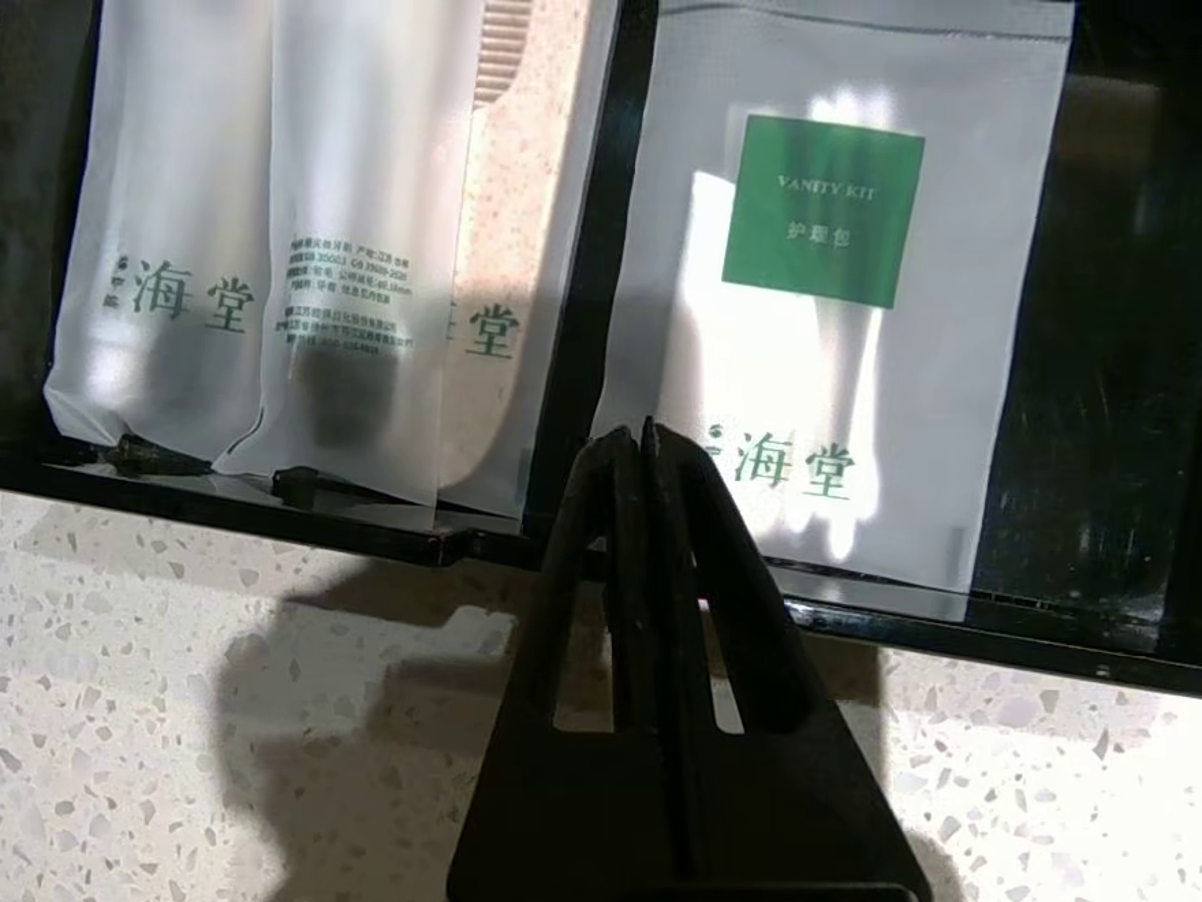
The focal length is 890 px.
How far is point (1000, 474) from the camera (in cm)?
16.0
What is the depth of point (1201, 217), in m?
0.16
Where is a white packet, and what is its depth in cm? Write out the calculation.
Pixel: (847, 114)
Endpoints: (628, 227), (1019, 299)
Span in the image = √((1019 - 628)² + (299 - 227)²) = 398 px
Real span ≈ 7.1 cm
Depth = focal length × real span / span in the image = 890 × 7.1 / 398 = 15.9 cm
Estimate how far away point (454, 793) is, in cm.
17.2
